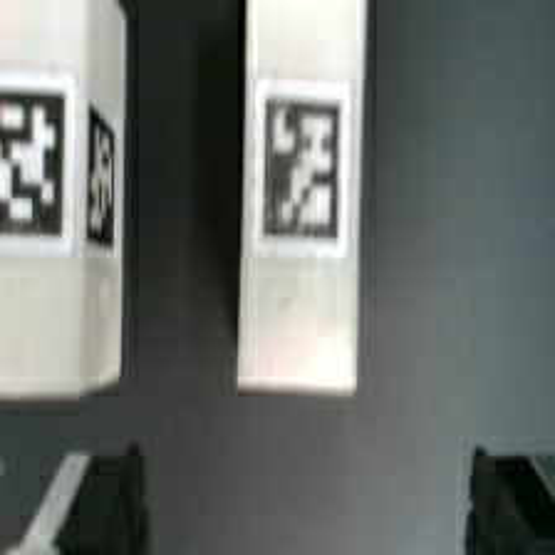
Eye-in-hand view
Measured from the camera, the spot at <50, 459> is 12.0 cm away.
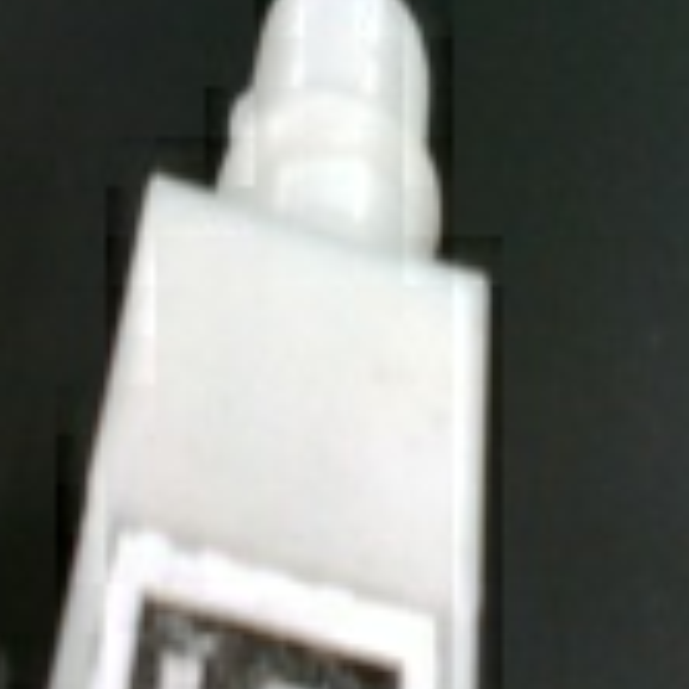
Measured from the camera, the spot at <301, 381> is 7.7 cm away.
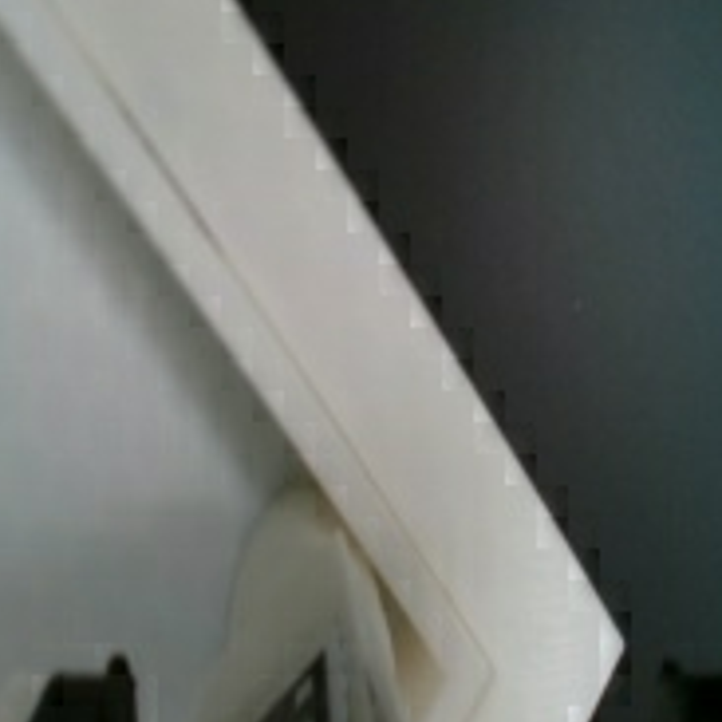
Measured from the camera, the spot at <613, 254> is 14.9 cm away.
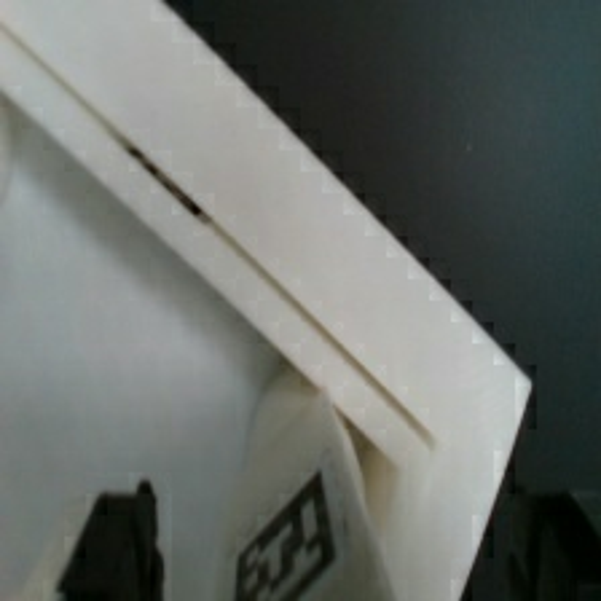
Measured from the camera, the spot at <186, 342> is 12.9 cm away.
